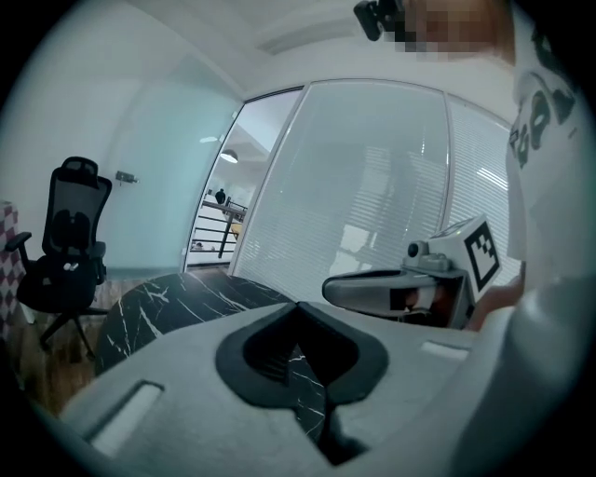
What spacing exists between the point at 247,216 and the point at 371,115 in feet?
3.624

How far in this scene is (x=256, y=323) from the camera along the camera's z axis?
0.069 metres

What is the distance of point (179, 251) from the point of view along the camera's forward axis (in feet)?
4.742

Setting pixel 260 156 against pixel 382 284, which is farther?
pixel 260 156

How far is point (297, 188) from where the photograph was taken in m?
0.859

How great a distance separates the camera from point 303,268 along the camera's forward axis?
78.5cm

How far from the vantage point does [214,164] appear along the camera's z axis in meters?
1.469

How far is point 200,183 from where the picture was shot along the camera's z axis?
4.671 feet

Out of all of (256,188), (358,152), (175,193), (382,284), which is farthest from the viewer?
(175,193)

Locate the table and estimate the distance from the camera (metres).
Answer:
(178,298), 0.408 metres

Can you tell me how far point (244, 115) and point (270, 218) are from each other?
169.9 centimetres

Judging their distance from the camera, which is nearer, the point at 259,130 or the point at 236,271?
the point at 236,271

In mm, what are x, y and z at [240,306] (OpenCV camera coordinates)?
(-234, 307, 532)

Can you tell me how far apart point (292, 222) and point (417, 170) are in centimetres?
75.2

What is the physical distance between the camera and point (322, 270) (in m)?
0.734

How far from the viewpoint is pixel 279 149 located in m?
0.967

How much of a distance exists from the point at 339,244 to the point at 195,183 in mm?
1651

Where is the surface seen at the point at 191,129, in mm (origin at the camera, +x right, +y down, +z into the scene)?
(-1087, -1092, 1050)
